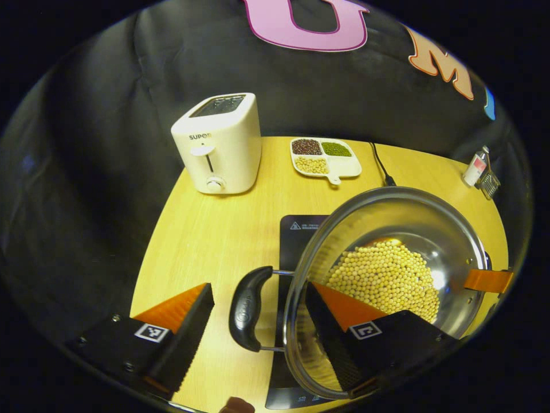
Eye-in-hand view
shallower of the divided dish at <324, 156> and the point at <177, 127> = point at <177, 127>
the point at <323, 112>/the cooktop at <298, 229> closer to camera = cooktop at <298, 229>
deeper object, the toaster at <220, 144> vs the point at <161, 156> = point at <161, 156>
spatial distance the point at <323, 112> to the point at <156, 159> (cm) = 46.7
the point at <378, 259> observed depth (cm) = 18.2
